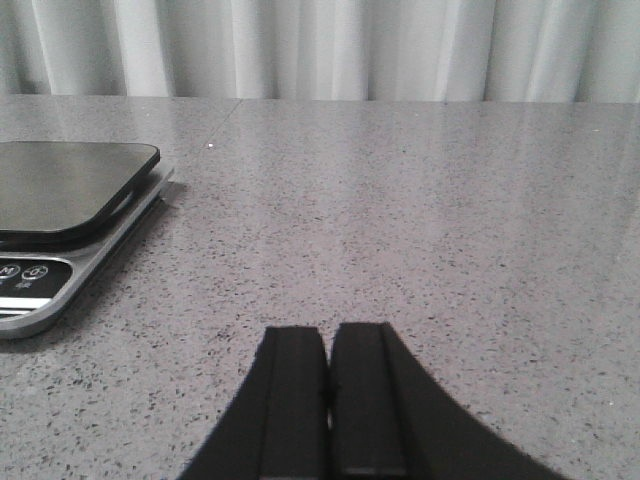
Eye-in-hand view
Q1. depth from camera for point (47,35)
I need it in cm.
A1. About 64.9 centimeters.

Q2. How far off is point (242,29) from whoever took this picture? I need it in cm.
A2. 63.5 centimeters from the camera.

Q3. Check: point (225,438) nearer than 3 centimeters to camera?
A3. no

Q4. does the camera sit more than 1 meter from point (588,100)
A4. no

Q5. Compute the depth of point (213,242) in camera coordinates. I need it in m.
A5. Maybe 0.321 meters.

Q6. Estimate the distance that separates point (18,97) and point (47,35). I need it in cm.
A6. ~9.3 centimeters

